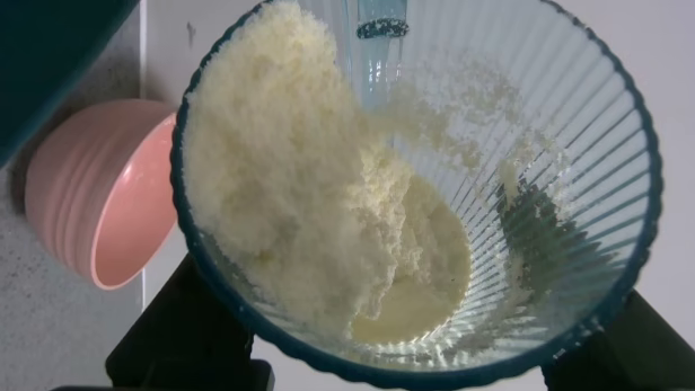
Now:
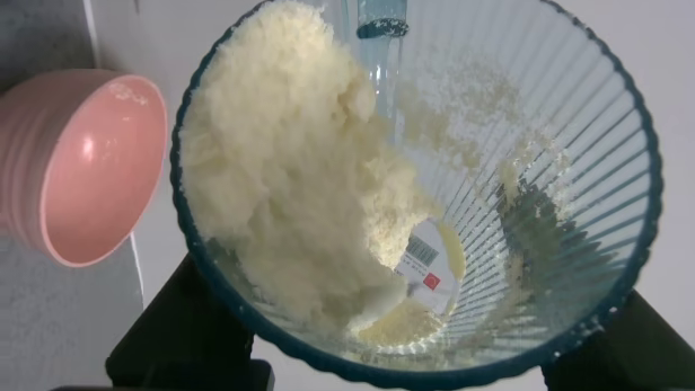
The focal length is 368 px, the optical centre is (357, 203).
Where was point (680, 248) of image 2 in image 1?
[674, 310]
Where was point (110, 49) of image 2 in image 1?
[157, 79]
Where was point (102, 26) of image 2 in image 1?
[153, 57]
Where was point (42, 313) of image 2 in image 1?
[55, 323]
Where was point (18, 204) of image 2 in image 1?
[72, 232]
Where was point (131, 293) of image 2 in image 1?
[133, 302]
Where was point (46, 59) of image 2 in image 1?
[101, 87]
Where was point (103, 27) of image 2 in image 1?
[153, 58]
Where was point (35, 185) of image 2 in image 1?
[92, 217]
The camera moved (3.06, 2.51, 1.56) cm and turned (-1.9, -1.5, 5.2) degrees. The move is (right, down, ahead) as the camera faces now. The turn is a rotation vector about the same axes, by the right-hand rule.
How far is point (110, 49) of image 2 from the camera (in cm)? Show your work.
In image 1: (157, 79)
Lens distortion: small
Corrected for the turn = (157, 79) rotated by (1.9, 1.5, -5.2) degrees = (156, 85)
Disparity in x = 156 - 110 = 46 px
Pixels from centre = 156 - 357 = -201 px
Depth = (focal length * move right - pixels from centre * move ahead) / disparity = (368 * 3.06 - (-201) * 1.56) / 46 = (1126.08 - (-313.56)) / 46 = 1439.64 / 46 = 31.3 cm
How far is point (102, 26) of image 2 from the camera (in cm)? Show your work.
In image 1: (153, 57)
Lens distortion: small
Corrected for the turn = (153, 57) rotated by (1.9, 1.5, -5.2) degrees = (150, 64)
Disparity in x = 150 - 102 = 48 px
Pixels from centre = 150 - 357 = -207 px
Depth = (focal length * move right - pixels from centre * move ahead) / disparity = (368 * 3.06 - (-207) * 1.56) / 48 = (1126.08 - (-322.92)) / 48 = 1449 / 48 = 30.2 cm
